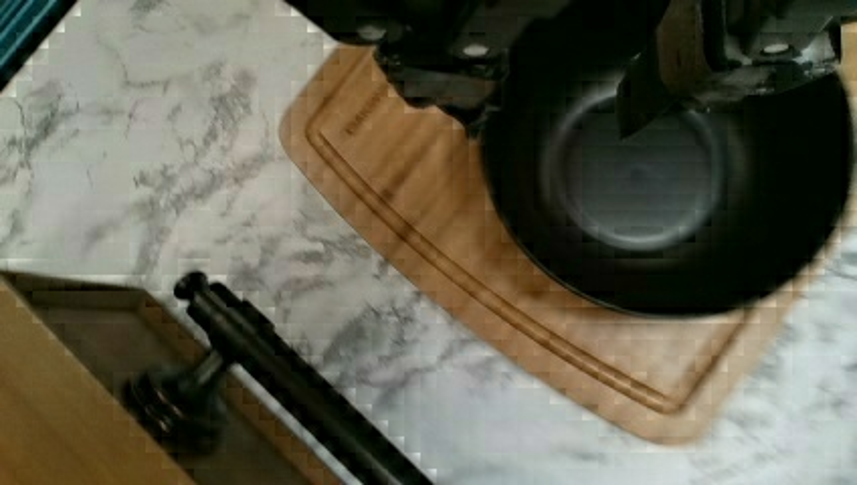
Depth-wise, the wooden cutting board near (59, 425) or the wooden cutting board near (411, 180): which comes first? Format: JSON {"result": "wooden cutting board near (59, 425)"}
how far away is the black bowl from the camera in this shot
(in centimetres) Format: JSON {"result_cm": 34.5}
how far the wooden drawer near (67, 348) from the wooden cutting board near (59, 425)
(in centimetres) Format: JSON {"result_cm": 3.0}
